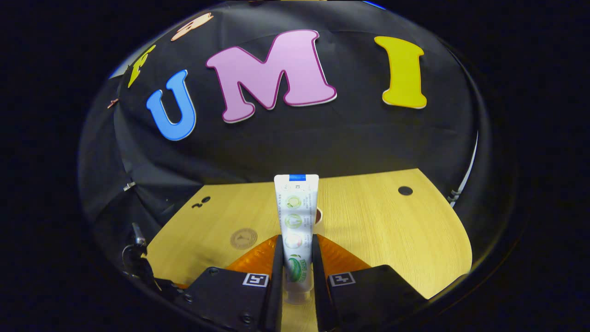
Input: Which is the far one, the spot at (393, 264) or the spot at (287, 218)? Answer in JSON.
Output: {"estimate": "spot at (393, 264)"}
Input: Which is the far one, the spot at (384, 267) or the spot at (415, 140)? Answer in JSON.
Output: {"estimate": "spot at (415, 140)"}
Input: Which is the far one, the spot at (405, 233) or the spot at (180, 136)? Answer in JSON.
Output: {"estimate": "spot at (180, 136)"}
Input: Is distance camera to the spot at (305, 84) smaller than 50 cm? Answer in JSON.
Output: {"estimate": true}
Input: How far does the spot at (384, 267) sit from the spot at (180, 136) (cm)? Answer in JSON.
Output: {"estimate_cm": 73.0}
